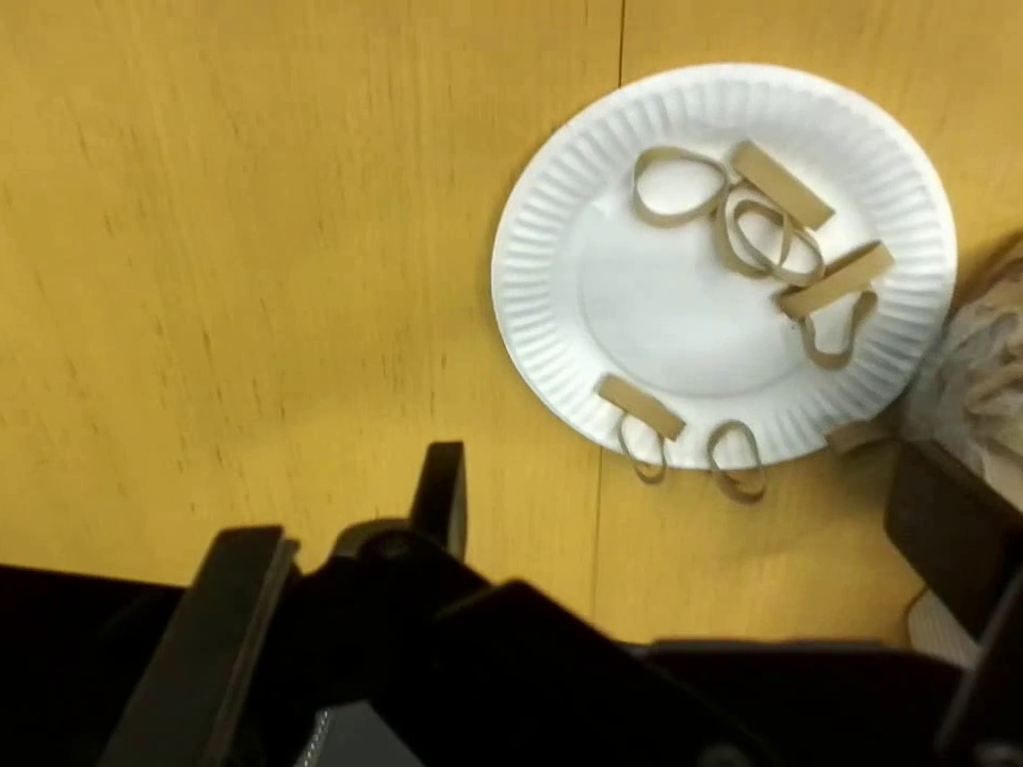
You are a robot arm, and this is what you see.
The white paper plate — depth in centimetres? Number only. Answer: 42.3
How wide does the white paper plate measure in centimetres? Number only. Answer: 22.9
